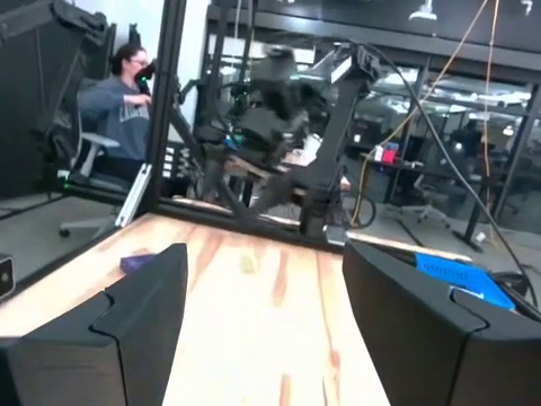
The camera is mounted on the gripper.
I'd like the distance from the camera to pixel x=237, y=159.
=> approx. 527 millimeters
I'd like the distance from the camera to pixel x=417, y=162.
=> approx. 4459 millimeters
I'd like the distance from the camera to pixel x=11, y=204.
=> approx. 2734 millimeters
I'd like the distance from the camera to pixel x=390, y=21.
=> approx. 4121 millimeters
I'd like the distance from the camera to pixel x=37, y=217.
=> approx. 2605 millimeters
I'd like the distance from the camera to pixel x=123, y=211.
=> approx. 707 millimeters
